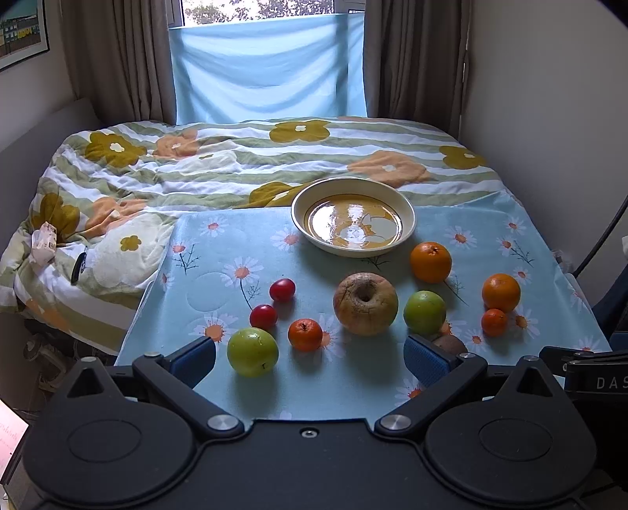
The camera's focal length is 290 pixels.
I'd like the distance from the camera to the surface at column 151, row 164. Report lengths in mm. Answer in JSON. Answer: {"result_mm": 1064}
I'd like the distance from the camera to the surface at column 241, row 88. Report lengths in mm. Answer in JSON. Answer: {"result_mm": 1424}
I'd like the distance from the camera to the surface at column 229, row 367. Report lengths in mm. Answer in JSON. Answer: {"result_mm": 318}
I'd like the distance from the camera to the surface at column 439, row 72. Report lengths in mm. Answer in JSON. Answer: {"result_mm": 1208}
